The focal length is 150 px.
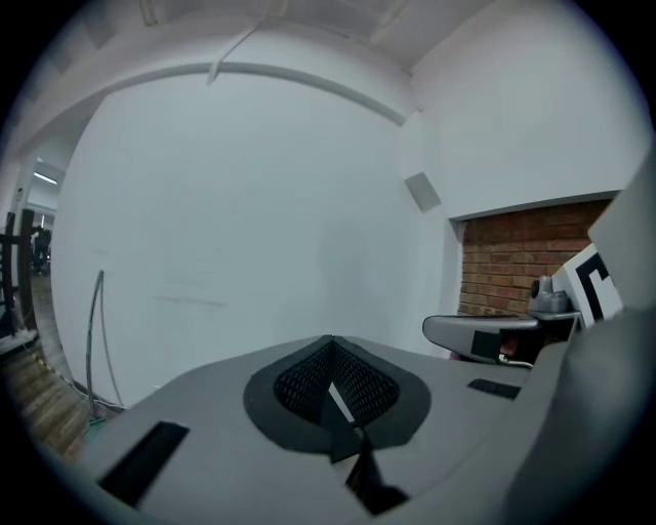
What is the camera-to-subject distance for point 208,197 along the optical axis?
0.476 meters

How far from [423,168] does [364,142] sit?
350 mm

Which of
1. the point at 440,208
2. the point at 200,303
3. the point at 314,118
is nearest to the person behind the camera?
the point at 200,303

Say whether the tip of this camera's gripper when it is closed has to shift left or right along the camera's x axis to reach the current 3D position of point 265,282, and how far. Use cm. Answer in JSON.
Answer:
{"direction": "left", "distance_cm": 24.8}

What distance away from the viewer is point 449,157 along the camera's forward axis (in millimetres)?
695

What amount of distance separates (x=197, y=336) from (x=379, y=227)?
938mm

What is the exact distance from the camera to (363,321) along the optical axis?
2.319 feet

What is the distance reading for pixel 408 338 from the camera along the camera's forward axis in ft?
2.697

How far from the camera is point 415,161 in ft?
2.371

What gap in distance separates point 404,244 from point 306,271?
21.58 inches

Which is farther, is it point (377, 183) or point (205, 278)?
point (377, 183)

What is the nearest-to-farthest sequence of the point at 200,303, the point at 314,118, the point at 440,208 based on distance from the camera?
the point at 200,303 → the point at 314,118 → the point at 440,208

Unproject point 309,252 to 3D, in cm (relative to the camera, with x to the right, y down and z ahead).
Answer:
(-8.2, -3.3, 61.6)

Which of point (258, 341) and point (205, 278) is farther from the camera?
point (258, 341)

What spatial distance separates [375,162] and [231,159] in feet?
2.287

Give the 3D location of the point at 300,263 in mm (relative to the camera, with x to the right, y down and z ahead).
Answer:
(-113, 8, 606)

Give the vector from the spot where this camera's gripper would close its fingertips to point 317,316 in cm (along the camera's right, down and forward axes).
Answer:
(-5.9, 18.0, 51.8)

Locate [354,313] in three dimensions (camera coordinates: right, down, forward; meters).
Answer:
(0.115, 0.243, 0.689)

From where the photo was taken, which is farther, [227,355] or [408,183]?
[408,183]

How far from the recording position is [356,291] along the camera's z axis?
691mm

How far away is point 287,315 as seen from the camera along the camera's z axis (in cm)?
58.7

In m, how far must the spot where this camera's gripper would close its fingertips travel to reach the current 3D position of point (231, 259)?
0.551

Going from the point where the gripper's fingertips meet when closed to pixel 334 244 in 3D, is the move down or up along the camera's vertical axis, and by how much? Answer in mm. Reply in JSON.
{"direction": "up", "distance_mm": 123}

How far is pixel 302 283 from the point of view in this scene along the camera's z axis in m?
0.609

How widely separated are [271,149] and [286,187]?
193 mm

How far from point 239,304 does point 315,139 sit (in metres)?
0.786

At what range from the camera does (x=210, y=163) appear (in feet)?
1.537
